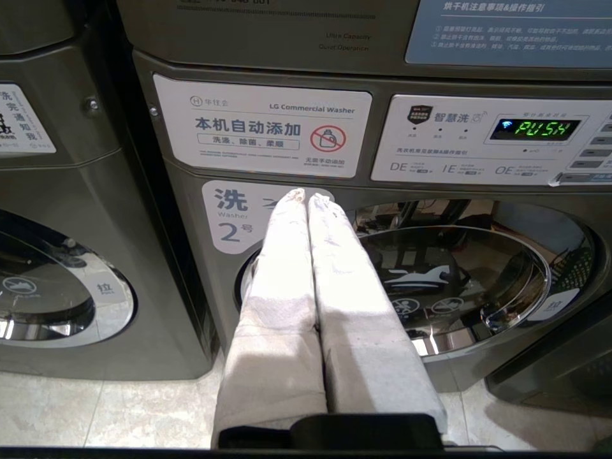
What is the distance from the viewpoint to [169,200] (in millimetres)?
592

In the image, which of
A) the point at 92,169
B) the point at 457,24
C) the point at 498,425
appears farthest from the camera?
the point at 498,425

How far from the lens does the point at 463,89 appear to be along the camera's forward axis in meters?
0.350

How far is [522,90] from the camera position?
351mm

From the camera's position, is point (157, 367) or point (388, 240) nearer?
point (388, 240)

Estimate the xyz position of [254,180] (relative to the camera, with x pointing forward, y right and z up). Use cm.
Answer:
(44.4, -5.6, 5.3)

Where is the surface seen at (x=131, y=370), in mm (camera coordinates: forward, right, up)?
(1020, -445, -359)

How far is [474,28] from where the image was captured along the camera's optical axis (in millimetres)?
307

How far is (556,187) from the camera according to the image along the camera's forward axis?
45.4cm

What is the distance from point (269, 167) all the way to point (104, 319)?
1.718 ft

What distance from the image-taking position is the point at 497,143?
39.8 cm

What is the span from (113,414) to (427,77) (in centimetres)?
113.5

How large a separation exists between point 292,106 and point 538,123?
0.701 ft

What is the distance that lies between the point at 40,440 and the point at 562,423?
1368 mm

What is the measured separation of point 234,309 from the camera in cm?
72.9

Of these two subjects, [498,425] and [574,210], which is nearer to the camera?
[574,210]

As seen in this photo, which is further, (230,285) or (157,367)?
(157,367)

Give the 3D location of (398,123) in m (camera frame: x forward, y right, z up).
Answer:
(0.378, 0.080, 0.093)

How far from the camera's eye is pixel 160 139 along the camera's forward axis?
0.425m

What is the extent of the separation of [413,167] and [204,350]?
788mm

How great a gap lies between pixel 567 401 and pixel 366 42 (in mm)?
1118

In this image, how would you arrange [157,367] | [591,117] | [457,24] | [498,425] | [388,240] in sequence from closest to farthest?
[457,24]
[591,117]
[388,240]
[157,367]
[498,425]

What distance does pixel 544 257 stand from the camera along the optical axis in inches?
23.25
